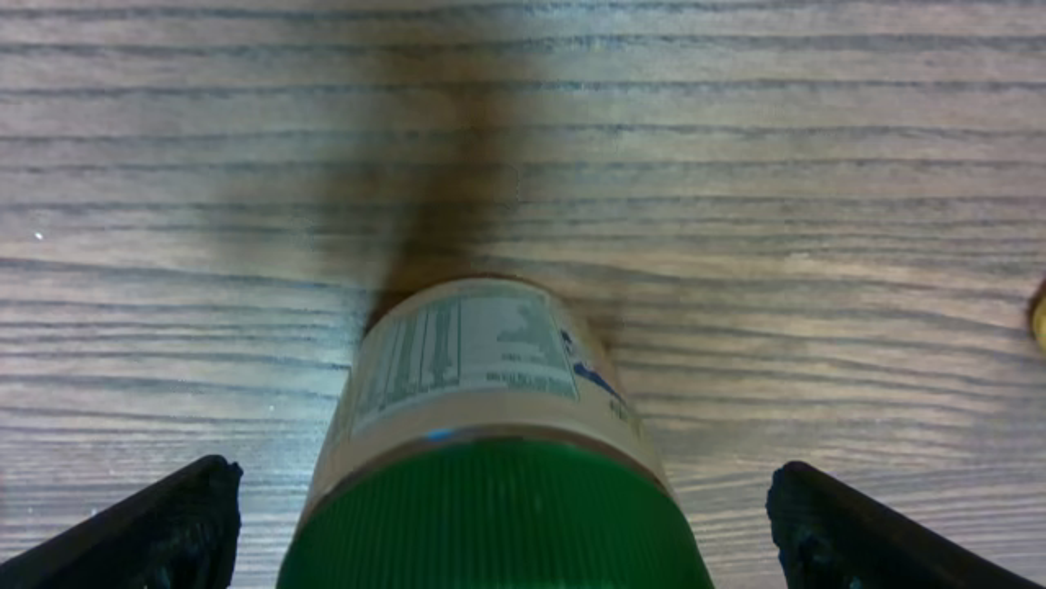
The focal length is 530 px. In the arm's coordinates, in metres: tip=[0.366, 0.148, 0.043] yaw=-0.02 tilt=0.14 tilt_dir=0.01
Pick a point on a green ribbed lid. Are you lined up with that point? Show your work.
Green ribbed lid: pixel (496, 512)
Spot straight below the gripper: (493, 350)
Error right in the picture ≈ -0.005 m
Error up in the picture ≈ 0.016 m, ignoring height (the point only appears below the landing spot because of the viewpoint)
Picture right, in the arm's axes = (cos(yaw), sin(yaw)) = (cos(-0.02), sin(-0.02)) = (1.000, -0.020)
Picture up, in the arm's axes = (-sin(yaw), cos(yaw)) = (0.020, 1.000)
Move = error right · picture right + error up · picture up = -0.005 · (1.000, -0.020) + 0.016 · (0.020, 1.000) = (-0.005, 0.016) m
New position = tip + move = (0.366, 0.148) + (-0.005, 0.016) = (0.361, 0.164) m
Length of the move = √((-0.005)² + 0.016²) = 0.017 m
Lined up (within 0.02 m)? 0.017 < 0.02, so yes
